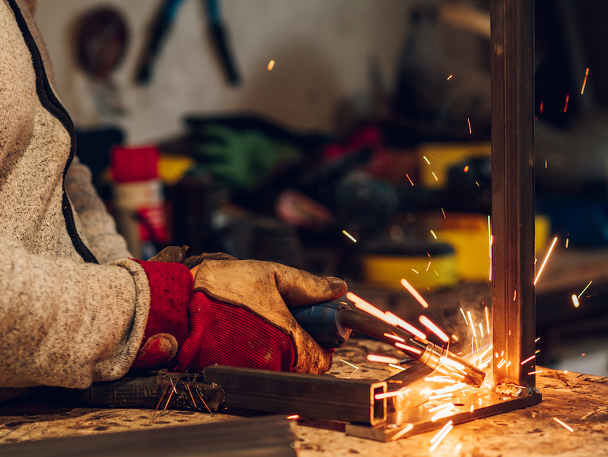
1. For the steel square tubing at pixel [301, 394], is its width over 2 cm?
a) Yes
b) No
a)
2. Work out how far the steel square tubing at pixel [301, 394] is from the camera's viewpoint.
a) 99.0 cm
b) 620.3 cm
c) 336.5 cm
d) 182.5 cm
a)
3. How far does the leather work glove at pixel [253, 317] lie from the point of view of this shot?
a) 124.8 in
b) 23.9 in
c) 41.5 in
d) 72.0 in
c)
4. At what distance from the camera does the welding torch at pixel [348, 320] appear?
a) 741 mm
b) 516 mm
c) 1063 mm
c)
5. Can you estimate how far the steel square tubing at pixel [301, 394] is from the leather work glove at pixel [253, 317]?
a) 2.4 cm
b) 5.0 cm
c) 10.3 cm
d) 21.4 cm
c)
